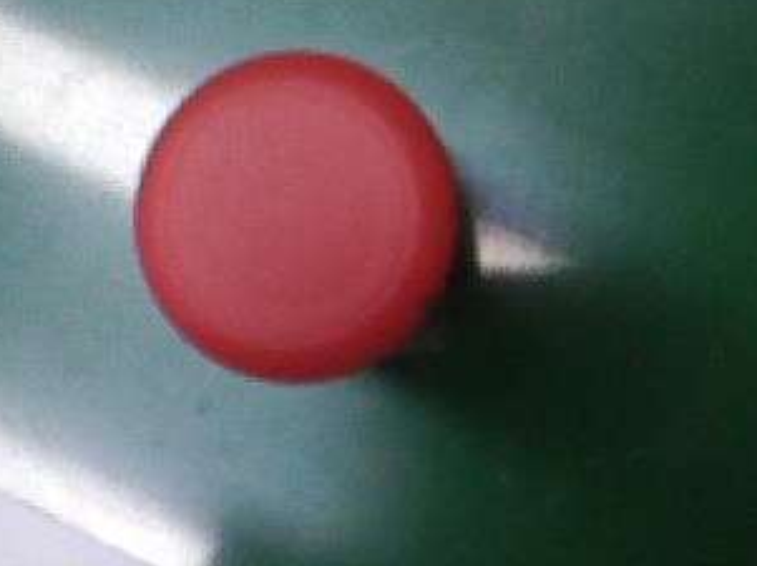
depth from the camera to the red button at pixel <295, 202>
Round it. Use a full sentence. The red button at pixel <295, 202> is at a depth of 12 centimetres.
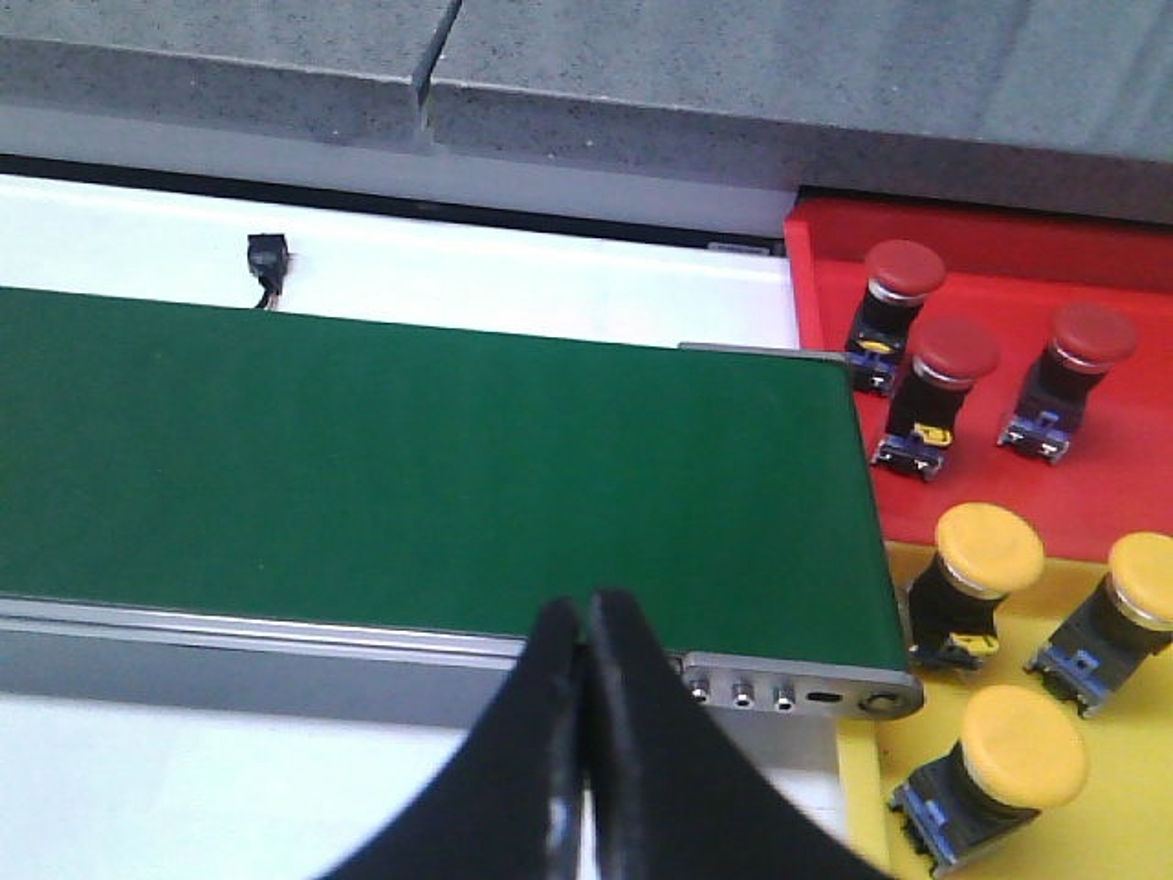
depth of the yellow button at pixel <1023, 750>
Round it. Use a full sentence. The yellow button at pixel <1023, 750> is at a depth of 27 centimetres.
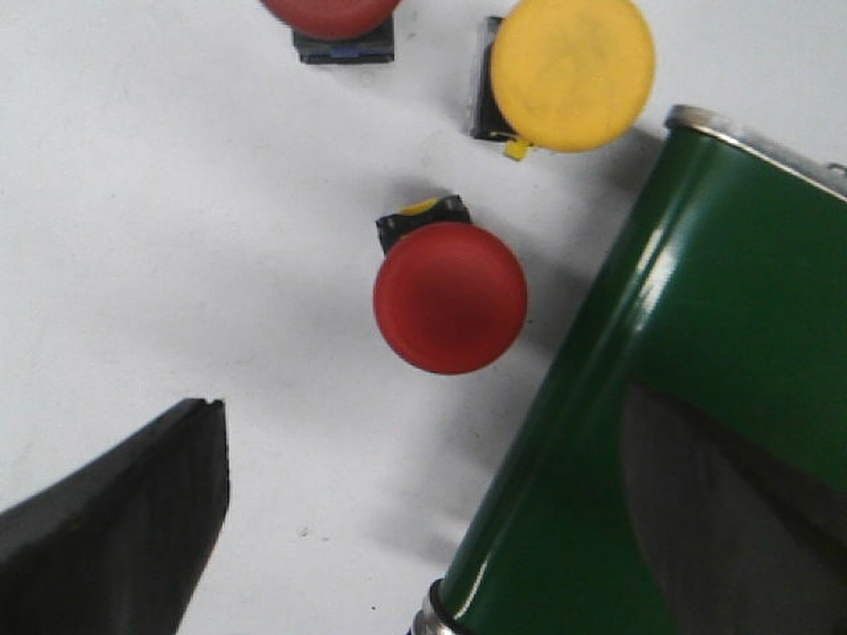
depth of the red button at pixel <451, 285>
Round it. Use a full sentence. The red button at pixel <451, 285> is at a depth of 16 centimetres.
